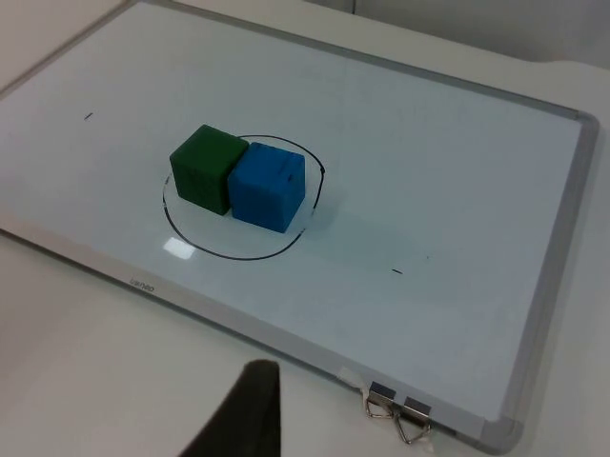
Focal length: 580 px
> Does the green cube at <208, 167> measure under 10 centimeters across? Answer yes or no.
Yes.
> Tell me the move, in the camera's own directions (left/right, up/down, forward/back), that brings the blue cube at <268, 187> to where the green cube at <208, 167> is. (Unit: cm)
Left by 5.0 centimeters / up by 1.8 centimeters / forward by 1.5 centimeters.
